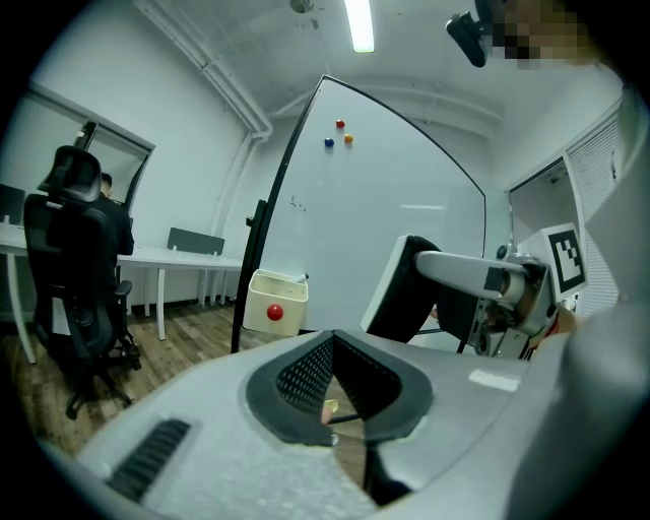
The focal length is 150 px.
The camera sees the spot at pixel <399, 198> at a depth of 47.7 centimeters.
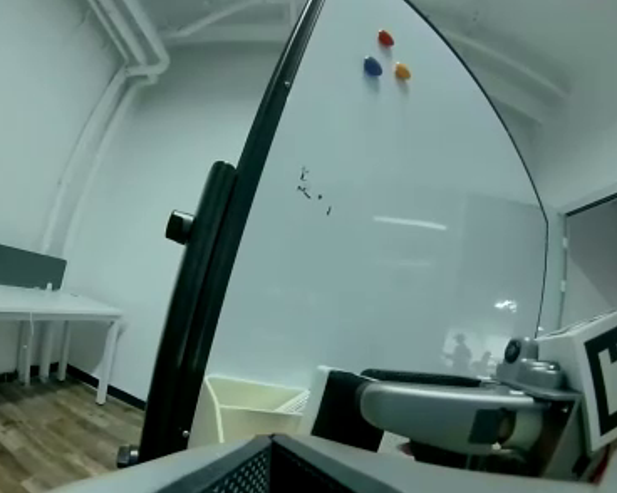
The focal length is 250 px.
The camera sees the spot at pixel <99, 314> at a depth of 128.4 centimeters.
